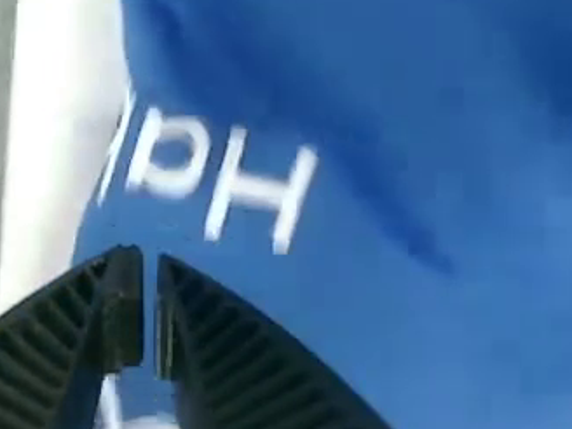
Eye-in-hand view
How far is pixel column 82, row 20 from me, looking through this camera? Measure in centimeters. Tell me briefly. From the lens, pixel column 82, row 20 is about 15 centimeters away.
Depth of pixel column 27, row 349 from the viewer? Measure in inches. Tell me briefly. Looking through the camera, pixel column 27, row 349 is about 4 inches away.
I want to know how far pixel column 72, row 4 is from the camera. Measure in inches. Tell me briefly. The distance from the camera to pixel column 72, row 4 is 6 inches.
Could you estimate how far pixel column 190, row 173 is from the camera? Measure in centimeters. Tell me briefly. The range from the camera to pixel column 190, row 173 is 15 centimeters.
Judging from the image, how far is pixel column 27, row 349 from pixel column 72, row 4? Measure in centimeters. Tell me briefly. The Euclidean distance from pixel column 27, row 349 to pixel column 72, row 4 measures 7 centimeters.
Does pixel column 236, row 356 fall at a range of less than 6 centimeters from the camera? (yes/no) no
